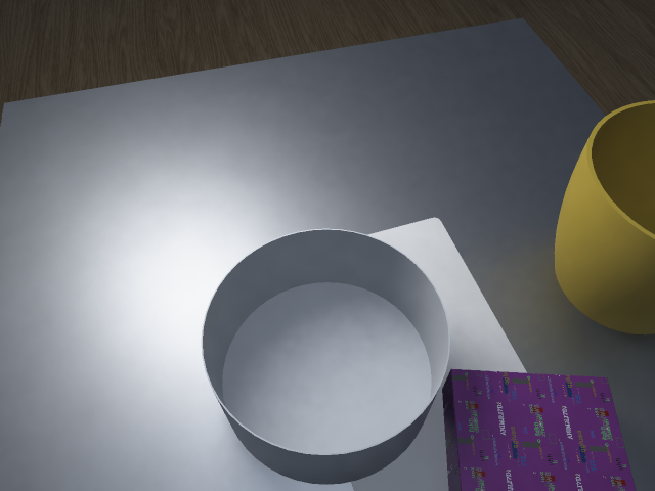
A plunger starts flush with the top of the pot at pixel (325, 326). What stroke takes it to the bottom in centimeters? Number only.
10.2
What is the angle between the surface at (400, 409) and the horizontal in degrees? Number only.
0
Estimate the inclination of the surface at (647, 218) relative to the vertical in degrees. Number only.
17
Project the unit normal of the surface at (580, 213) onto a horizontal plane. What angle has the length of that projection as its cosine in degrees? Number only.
3
